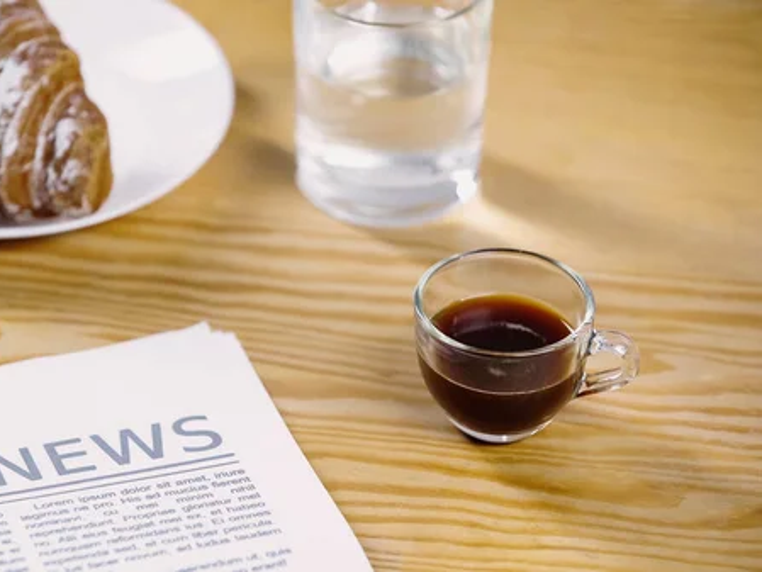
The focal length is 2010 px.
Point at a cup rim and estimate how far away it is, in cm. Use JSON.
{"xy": [494, 352], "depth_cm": 68.5}
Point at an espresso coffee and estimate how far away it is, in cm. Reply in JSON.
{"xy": [501, 372], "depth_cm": 68.1}
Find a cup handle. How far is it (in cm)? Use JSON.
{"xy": [616, 372], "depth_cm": 71.0}
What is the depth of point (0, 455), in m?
0.71
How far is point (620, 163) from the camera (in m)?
0.86
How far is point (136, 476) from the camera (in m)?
0.70
